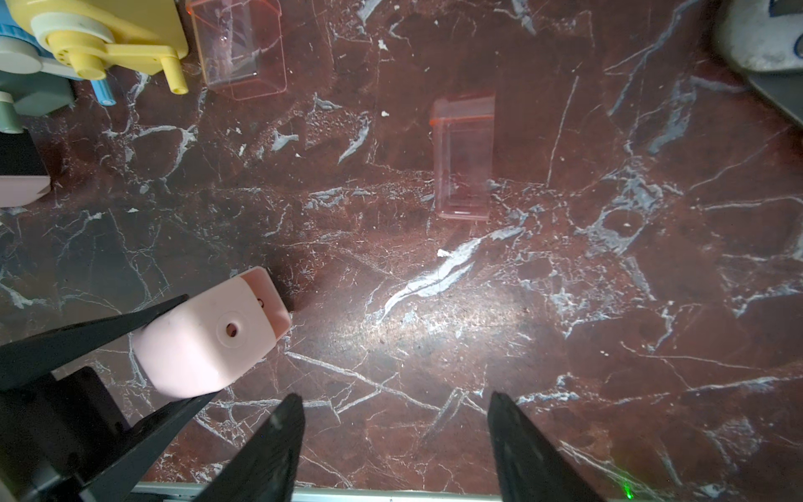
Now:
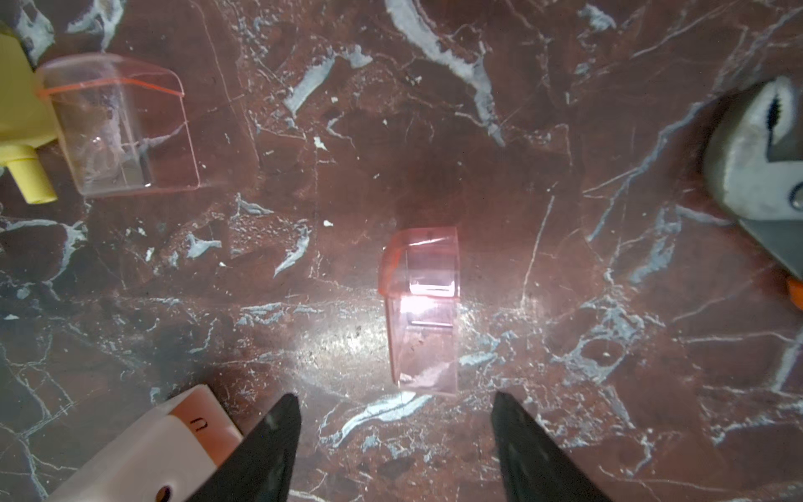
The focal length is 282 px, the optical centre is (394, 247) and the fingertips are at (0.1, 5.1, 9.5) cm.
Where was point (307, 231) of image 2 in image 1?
[367, 122]
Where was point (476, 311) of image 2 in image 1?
[508, 187]
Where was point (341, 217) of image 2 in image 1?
[396, 107]
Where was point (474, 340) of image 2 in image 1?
[505, 215]
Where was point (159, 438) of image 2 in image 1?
[230, 287]
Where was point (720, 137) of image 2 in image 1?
[727, 2]
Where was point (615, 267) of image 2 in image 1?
[634, 139]
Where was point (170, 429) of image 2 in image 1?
[239, 284]
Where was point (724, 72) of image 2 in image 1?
out of view
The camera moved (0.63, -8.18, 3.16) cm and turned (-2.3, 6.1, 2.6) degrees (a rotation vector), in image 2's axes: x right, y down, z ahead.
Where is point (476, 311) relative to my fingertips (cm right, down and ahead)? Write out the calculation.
In image 1: (508, 187)
Lens distortion: small
With the camera's turn undone = (508, 187) rotated by (2.3, -6.1, -2.6) degrees = (472, 173)
Parallax in y = 173 - 311 = -138 px
Pixels from centre = 173 - 247 = -74 px
Depth = (focal length · move down - pixels from centre · move ahead) / parallax = (282 · (-8.18) - (-74) · 3.16) / (-138) = (-2306.76 - (-233.84)) / (-138) = -2072.92 / (-138) = 15.0 cm
Right of the camera ≈ 4.4 cm
Down from the camera ≈ 3.2 cm
From the fingertips = (right, down, depth) - fingertips = (4.4, 3.2, 15.0) - (0.1, 5.1, 9.5) = (4.3, -1.9, 5.5) cm
If I closed now, would that point be between the fingertips? no
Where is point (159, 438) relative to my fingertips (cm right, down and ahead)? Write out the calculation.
In image 1: (230, 287)
Lens distortion: small
With the camera's turn undone = (230, 287) rotated by (2.3, -6.1, -2.6) degrees = (190, 287)
Parallax in y = 287 - 438 = -151 px
Pixels from centre = 287 - 247 = 40 px
Depth = (focal length · move down - pixels from centre · move ahead) / parallax = (282 · (-8.18) - 40 · 3.16) / (-151) = (-2306.76 - 126.4) / (-151) = -2433.16 / (-151) = 16.1 cm
Right of the camera ≈ -13.4 cm
Down from the camera ≈ 10.2 cm
From the fingertips = (right, down, depth) - fingertips = (-13.4, 10.2, 16.1) - (0.1, 5.1, 9.5) = (-13.5, 5.1, 6.6) cm
If I closed now, would that point be between the fingertips? no
